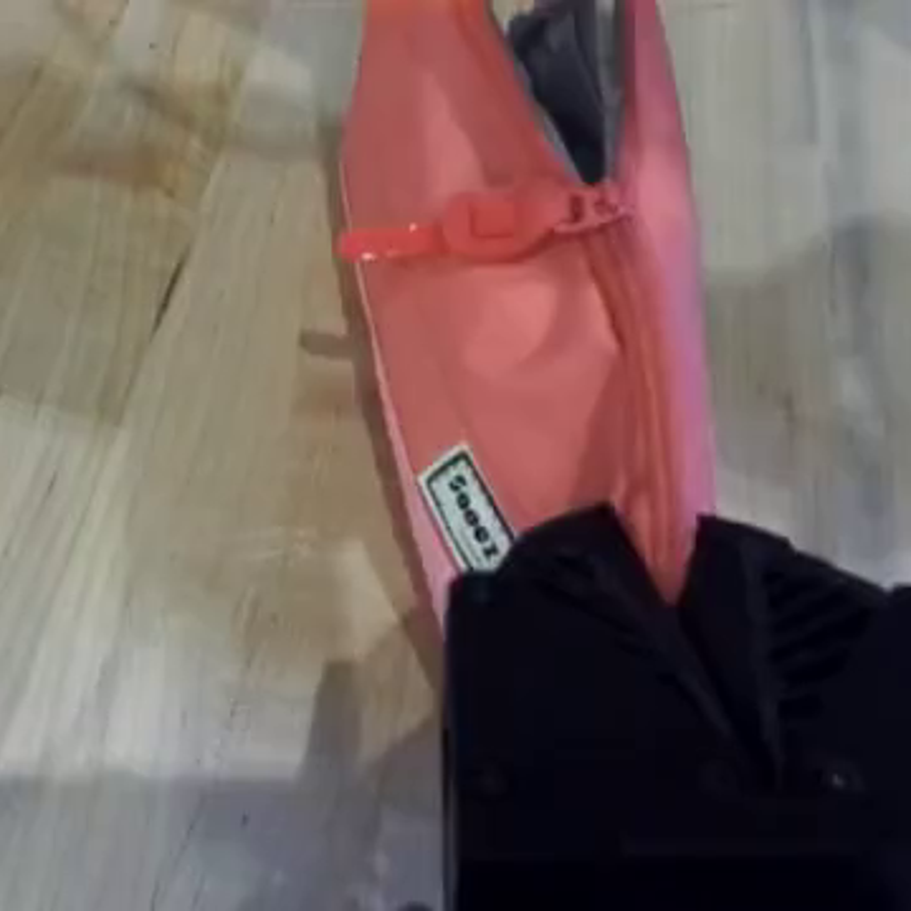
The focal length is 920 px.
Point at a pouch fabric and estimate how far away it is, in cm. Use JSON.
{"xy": [598, 416], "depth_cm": 20.5}
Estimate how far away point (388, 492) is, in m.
0.272
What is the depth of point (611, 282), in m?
0.214
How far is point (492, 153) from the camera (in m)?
0.222
